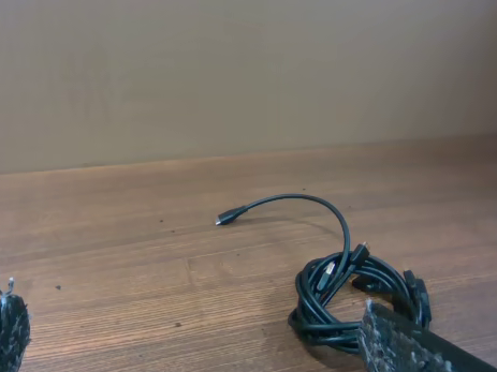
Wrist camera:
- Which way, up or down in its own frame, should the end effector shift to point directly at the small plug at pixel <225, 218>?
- The gripper should go down.
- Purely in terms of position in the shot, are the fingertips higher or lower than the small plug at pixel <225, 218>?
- The fingertips are lower in the shot.
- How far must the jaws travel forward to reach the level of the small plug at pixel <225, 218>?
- 320 millimetres along the approach axis.
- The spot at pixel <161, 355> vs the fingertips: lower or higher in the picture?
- The spot at pixel <161, 355> is lower in the picture.
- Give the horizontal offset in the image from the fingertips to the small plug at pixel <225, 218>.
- About 34 millimetres right, I think.
